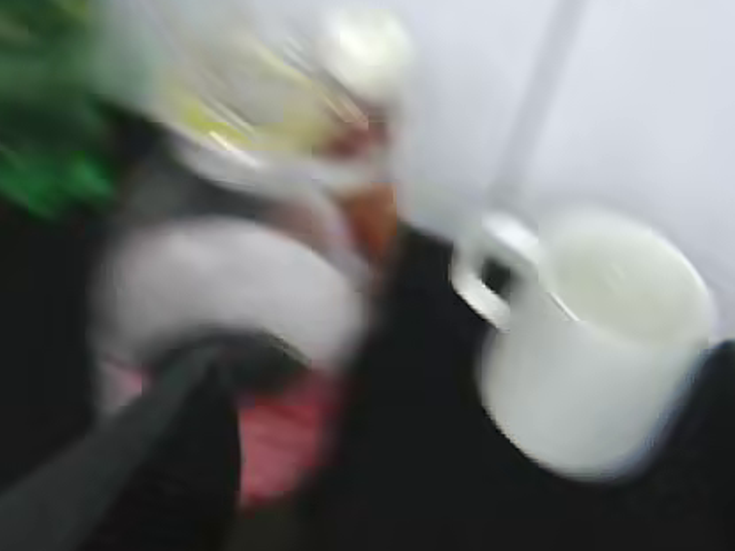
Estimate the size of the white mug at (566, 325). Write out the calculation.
Physical span ≈ 12.6 cm
Edges: (506, 437), (626, 216)
Span in the image = √((626 - 506)² + (437 - 216)²) = 251 px
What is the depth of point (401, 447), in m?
0.365
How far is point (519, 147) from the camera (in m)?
0.482
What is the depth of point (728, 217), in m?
0.467
